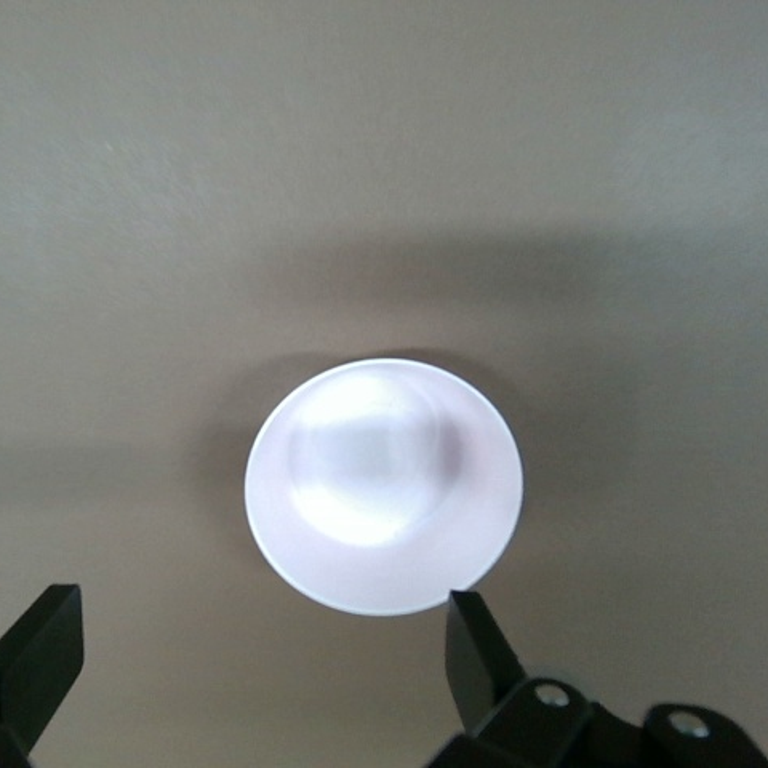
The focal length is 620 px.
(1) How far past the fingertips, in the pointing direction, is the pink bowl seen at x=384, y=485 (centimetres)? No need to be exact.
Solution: 15cm
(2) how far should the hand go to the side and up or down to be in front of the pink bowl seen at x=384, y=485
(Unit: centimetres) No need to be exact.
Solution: Right by 5cm; up by 0cm
